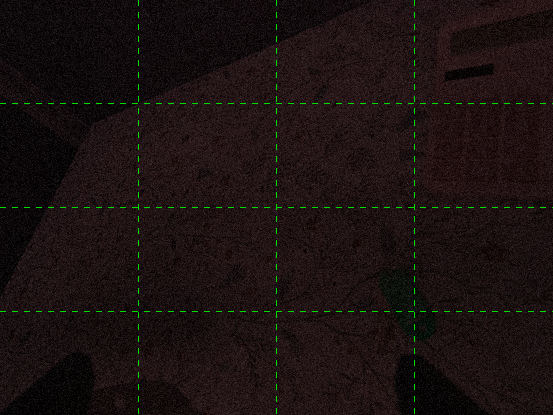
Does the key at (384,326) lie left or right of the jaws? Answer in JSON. {"value": "right"}
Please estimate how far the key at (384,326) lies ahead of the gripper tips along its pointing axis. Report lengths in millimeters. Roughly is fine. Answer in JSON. {"value_mm": 98}
